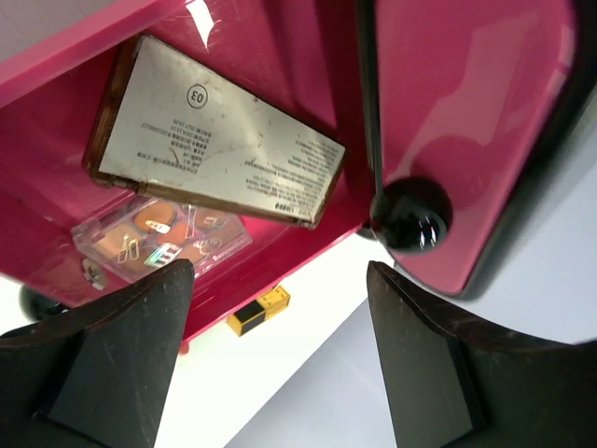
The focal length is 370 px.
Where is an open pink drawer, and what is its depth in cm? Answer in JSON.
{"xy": [466, 112], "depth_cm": 10.2}
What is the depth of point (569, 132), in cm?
8.7
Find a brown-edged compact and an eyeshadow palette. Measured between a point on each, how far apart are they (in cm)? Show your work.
Brown-edged compact: at (215, 135), depth ≈ 15.1 cm
Eyeshadow palette: at (154, 238), depth ≈ 18.0 cm
Offset across the image ≈ 5.6 cm
Depth offset = 18.0 − 15.1 = 2.9 cm
Distance = √(offset across the image² + depth offset²) = √(5.6² + 2.9²) = 6.3 cm
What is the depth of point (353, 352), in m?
0.774
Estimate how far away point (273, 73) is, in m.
0.159
